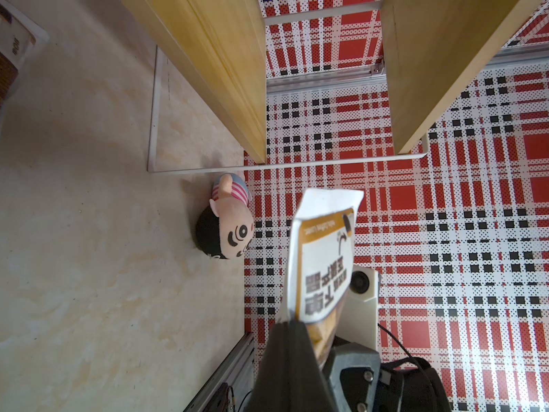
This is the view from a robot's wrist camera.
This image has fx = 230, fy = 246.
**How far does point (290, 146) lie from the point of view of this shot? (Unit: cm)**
about 75.8 centimetres

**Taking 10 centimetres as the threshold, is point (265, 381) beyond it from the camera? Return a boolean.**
false

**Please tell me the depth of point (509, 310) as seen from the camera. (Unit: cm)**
about 59.0 centimetres

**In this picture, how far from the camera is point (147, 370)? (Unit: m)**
about 0.310 metres

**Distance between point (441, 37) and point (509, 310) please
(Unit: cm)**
about 76.9 centimetres

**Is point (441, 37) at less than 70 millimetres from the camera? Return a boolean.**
false

